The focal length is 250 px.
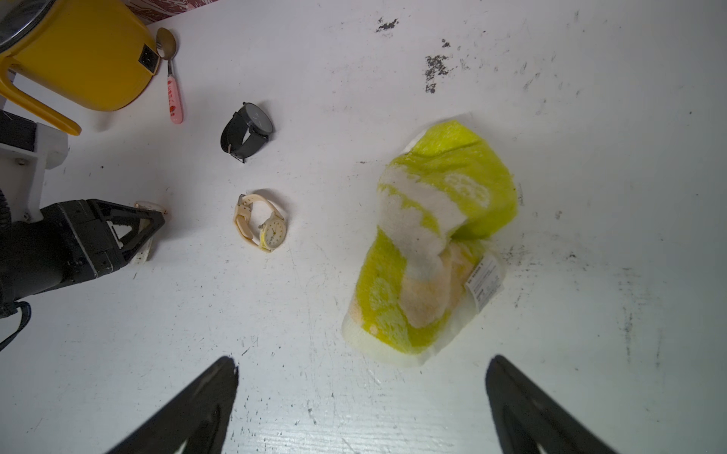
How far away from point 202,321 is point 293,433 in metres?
0.15

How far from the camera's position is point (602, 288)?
0.673ft

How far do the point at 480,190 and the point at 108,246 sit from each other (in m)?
0.33

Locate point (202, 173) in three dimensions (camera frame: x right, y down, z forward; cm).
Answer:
(-21.1, -6.2, 33.9)

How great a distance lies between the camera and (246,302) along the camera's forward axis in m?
0.28

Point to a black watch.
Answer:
(248,132)

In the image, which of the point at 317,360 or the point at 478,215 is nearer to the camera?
the point at 478,215

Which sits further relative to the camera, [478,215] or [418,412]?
[418,412]

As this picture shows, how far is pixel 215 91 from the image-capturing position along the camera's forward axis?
370 millimetres

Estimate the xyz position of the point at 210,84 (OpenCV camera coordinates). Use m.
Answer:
(-0.222, -0.193, 0.376)

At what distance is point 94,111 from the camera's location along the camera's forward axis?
0.43m

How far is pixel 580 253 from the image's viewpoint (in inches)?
8.44

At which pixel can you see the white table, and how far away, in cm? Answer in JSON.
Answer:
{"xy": [299, 323], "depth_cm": 25.9}

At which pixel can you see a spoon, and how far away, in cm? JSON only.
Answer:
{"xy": [173, 90], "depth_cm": 37.9}

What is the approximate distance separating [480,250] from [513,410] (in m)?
0.12

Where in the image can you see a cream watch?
(261, 221)

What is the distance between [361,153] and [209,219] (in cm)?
20.4

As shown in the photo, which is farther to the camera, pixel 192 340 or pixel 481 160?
pixel 192 340

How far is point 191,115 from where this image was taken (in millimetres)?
371

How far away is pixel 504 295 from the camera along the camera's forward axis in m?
0.22

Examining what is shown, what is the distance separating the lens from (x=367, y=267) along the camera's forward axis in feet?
0.58
